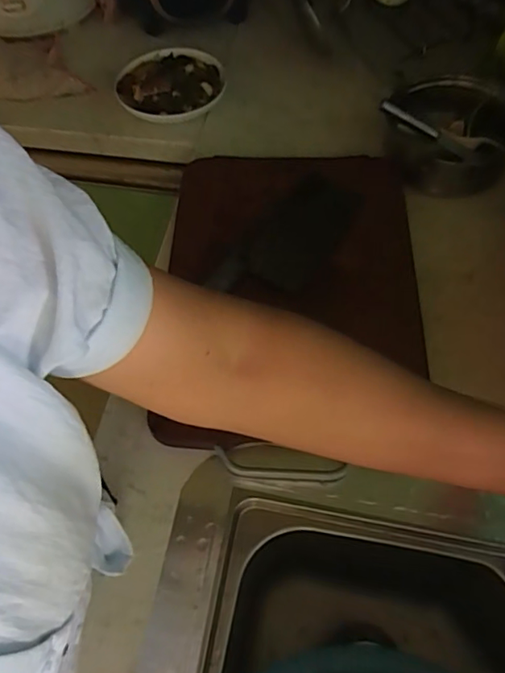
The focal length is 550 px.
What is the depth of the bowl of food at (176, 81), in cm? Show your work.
Opposite edges: (114, 85), (224, 85)
Physical size ≈ 16.6 cm
Size in the image = 224 − 114 = 110 px
Depth = focal length × physical size ÷ size in the image = 550 × 16.6 ÷ 110 = 83.0 cm
